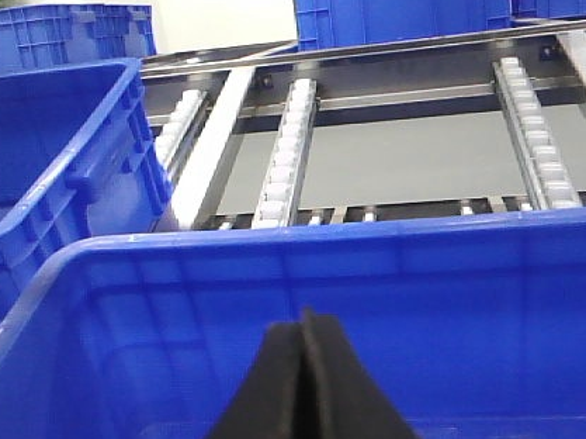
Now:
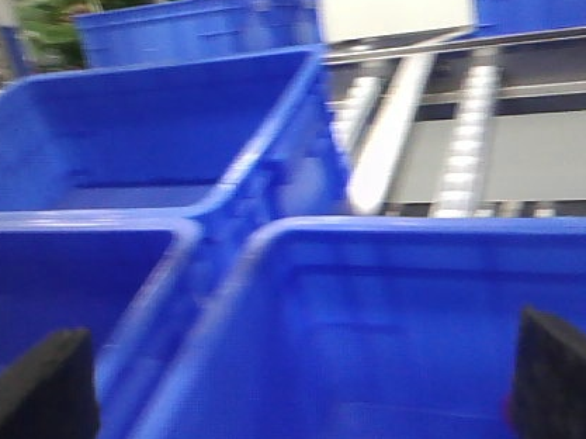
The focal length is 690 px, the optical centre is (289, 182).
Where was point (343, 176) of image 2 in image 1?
[166, 191]
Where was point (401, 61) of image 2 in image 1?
[228, 74]
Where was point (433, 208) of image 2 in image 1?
[255, 219]
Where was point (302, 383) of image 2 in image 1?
[107, 409]
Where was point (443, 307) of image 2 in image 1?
[245, 318]
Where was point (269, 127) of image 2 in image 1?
[74, 143]
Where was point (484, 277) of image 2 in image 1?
[280, 286]
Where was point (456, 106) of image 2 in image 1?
[278, 118]
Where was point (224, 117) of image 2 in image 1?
[34, 133]
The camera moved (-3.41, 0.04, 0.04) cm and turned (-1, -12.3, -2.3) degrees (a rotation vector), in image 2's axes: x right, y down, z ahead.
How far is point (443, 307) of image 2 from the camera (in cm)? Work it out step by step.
Match in image 1: (245, 318)
Lens distortion: small
With the camera's turn undone = (245, 318) rotated by (1, 12.3, 2.3) degrees = (389, 308)
Disparity in x = 389 - 443 = -54 px
Pixels from centre = 389 - 289 = 100 px
Depth = (focal length * move right - pixels from centre * move ahead) / disparity = (690 * (-3.41) - 100 * 0.04) / (-54) = (-2352.9 - 4) / (-54) = -2356.9 / (-54) = 43.6 cm
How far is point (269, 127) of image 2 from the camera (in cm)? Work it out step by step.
Match in image 1: (74, 143)
Lens distortion: small
With the camera's turn undone = (74, 143) rotated by (1, 12.3, 2.3) degrees = (230, 127)
Disparity in x = 230 - 269 = -39 px
Pixels from centre = 230 - 289 = -59 px
Depth = (focal length * move right - pixels from centre * move ahead) / disparity = (690 * (-3.41) - (-59) * 0.04) / (-39) = (-2352.9 - (-2.36)) / (-39) = -2350.54 / (-39) = 60.3 cm
